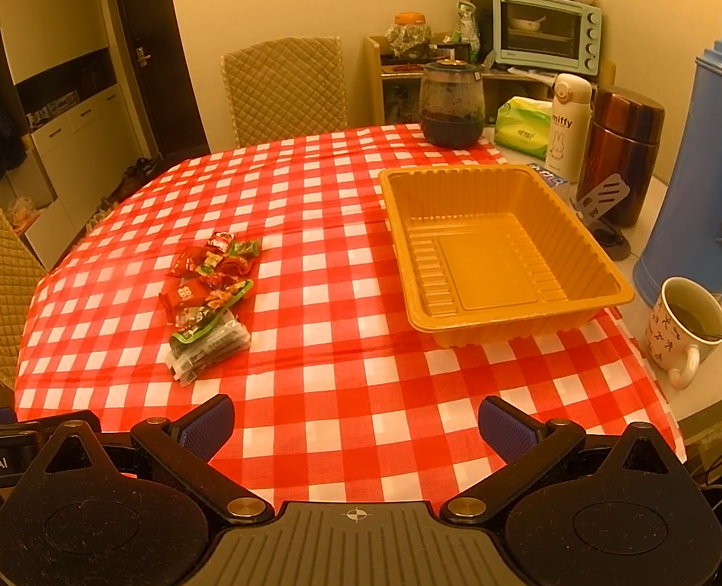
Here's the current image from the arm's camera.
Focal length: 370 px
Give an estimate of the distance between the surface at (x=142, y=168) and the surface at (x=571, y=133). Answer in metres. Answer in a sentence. In the real scene, the surface at (x=142, y=168) and the surface at (x=571, y=133) are separated by 3.18 m, point to point.
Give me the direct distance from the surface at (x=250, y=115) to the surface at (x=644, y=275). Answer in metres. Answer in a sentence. The surface at (x=250, y=115) and the surface at (x=644, y=275) sit about 1.30 m from each other.
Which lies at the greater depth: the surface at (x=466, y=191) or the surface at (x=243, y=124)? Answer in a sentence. Between the surface at (x=466, y=191) and the surface at (x=243, y=124), the object deeper in the scene is the surface at (x=243, y=124).
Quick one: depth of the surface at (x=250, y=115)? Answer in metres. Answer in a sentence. From the lens, the surface at (x=250, y=115) is about 1.23 m away.
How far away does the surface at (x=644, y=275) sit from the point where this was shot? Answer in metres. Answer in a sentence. The surface at (x=644, y=275) has a depth from the camera of 0.36 m.
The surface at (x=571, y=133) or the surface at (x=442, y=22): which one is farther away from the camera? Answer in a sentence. Comparing the surface at (x=571, y=133) with the surface at (x=442, y=22), the object at greater depth is the surface at (x=442, y=22).
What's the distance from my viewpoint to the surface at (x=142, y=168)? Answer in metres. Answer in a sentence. From the viewpoint of this photo, the surface at (x=142, y=168) is 2.67 m away.
